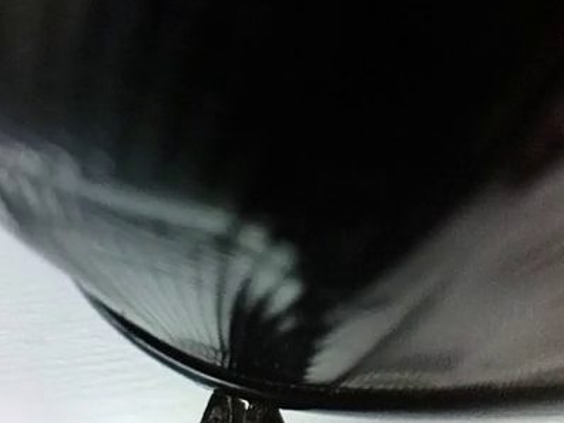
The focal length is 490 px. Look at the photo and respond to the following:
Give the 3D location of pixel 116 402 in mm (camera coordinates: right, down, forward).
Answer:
(-68, 82, 191)

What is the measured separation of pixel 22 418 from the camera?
0.611 feet

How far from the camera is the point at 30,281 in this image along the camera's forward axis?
0.212 metres

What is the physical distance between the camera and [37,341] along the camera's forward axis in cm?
20.1

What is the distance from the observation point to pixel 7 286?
0.211 m

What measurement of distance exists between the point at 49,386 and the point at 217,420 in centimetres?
14.8

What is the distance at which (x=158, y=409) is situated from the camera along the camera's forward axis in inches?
7.46

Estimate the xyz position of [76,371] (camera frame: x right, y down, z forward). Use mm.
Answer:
(-88, 72, 196)

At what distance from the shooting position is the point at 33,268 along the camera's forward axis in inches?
8.44

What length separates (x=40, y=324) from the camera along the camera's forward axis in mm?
204

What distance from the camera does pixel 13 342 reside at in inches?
7.88

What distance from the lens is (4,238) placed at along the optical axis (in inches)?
8.68

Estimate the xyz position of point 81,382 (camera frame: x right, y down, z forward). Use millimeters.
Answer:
(-85, 76, 194)
